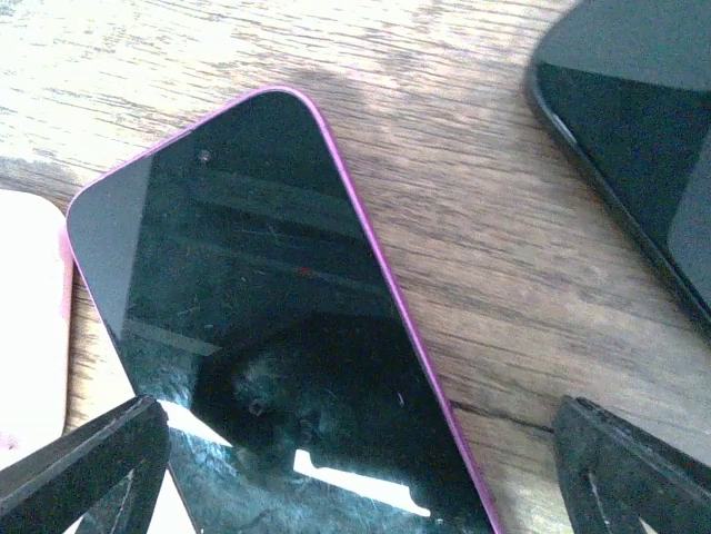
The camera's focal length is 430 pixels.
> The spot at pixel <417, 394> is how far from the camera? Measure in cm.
About 9.4 cm.
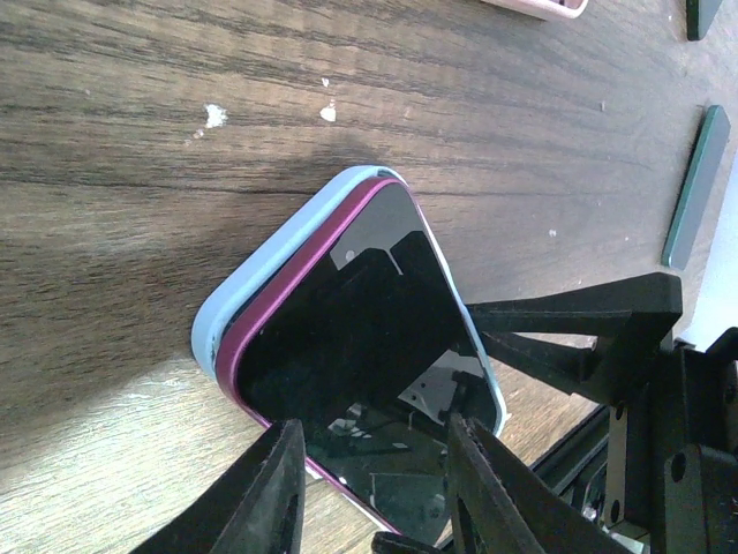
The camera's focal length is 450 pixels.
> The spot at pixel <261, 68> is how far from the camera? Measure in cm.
About 10.7 cm.
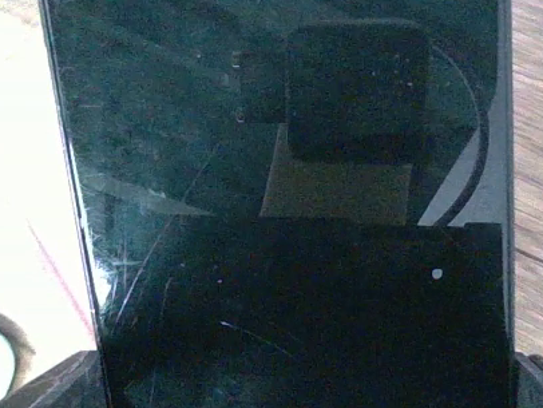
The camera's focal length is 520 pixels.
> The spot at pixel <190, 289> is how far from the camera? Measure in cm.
About 8.6 cm.
